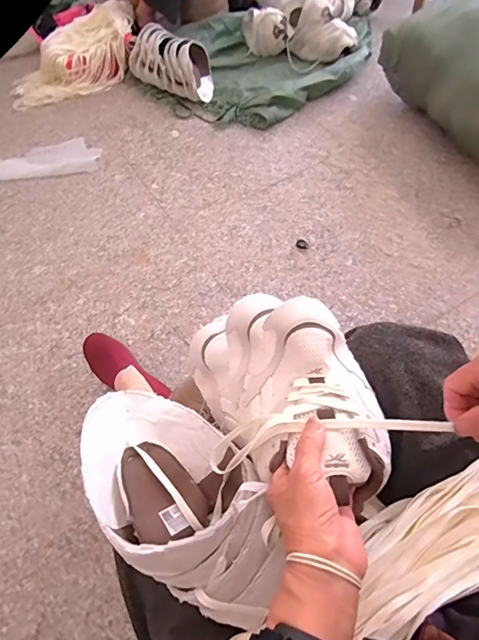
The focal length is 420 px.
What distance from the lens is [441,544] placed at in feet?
1.17

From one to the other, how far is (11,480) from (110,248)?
1.980 feet

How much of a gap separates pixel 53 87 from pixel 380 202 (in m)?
1.20

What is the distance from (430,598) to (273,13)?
5.533ft

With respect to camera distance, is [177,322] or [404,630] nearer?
[404,630]

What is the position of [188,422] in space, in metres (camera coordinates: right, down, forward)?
(-0.057, 0.113, 0.468)

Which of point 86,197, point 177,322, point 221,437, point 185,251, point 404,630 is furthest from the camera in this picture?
point 86,197

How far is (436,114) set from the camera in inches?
48.50

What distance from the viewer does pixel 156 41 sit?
4.750 feet

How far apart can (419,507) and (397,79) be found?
1344 millimetres

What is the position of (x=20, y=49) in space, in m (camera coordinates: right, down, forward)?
(-0.872, -1.075, 1.689)

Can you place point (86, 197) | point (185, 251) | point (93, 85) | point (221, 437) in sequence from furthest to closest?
point (93, 85) → point (86, 197) → point (185, 251) → point (221, 437)

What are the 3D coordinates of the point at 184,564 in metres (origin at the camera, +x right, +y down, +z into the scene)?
(-0.047, 0.208, 0.362)

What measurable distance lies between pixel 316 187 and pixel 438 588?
106.8 centimetres

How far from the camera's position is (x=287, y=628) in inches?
10.34

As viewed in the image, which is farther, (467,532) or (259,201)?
(259,201)

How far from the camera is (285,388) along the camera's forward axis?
406mm

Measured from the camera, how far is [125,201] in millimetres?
1236

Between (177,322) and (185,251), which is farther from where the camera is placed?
(185,251)

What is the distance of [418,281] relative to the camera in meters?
1.04

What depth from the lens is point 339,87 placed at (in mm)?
1460

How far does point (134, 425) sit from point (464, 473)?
0.33 meters

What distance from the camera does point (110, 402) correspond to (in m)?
0.48
